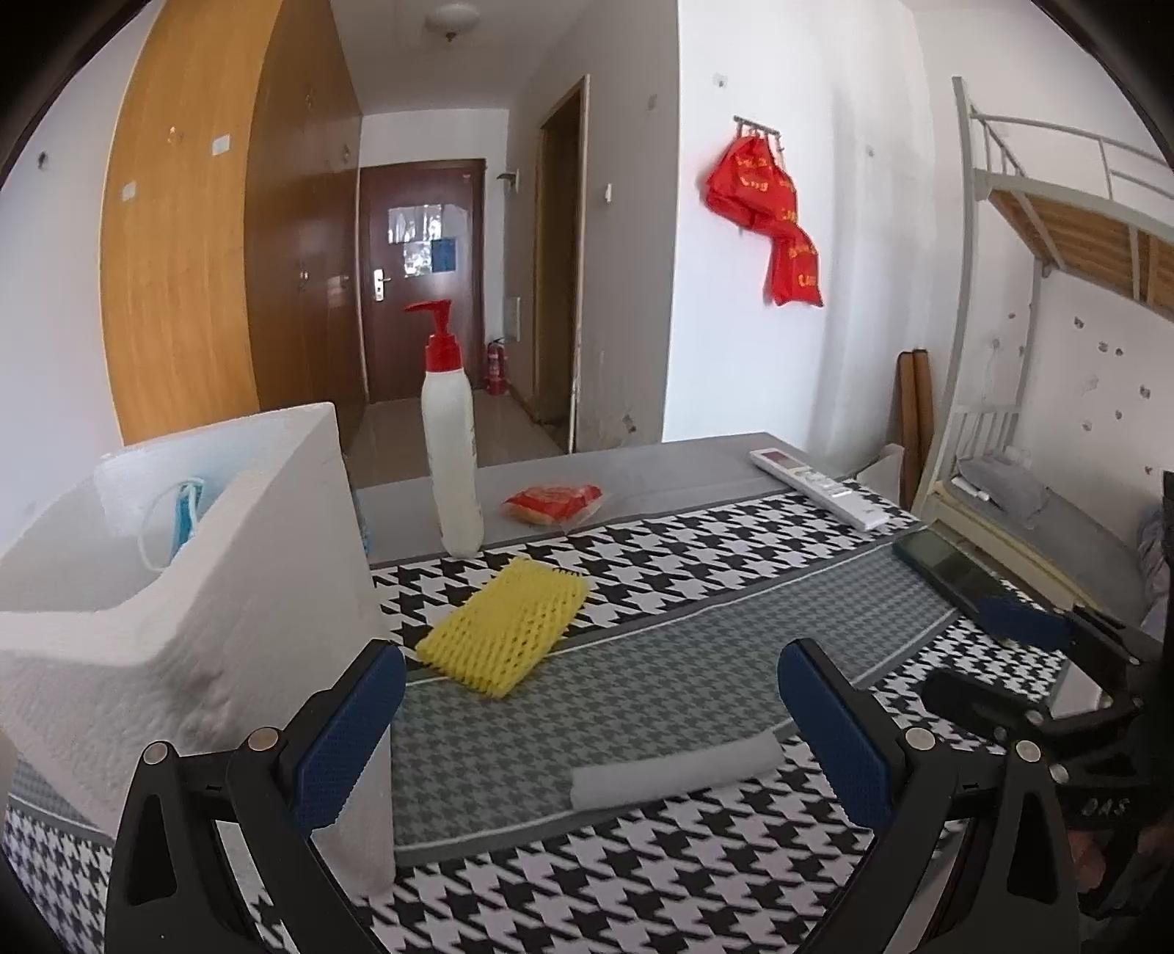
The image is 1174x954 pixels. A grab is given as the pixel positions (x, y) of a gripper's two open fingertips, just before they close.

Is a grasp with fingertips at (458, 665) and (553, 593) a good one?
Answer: No

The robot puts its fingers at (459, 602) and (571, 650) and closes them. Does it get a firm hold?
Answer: Yes

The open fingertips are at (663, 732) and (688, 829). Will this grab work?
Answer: Yes

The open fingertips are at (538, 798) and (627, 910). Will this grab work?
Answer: No

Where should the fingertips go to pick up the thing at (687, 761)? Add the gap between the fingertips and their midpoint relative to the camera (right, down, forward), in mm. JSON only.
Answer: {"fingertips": [[669, 743], [690, 813]], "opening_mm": 43, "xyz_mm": [44, 131, 193]}

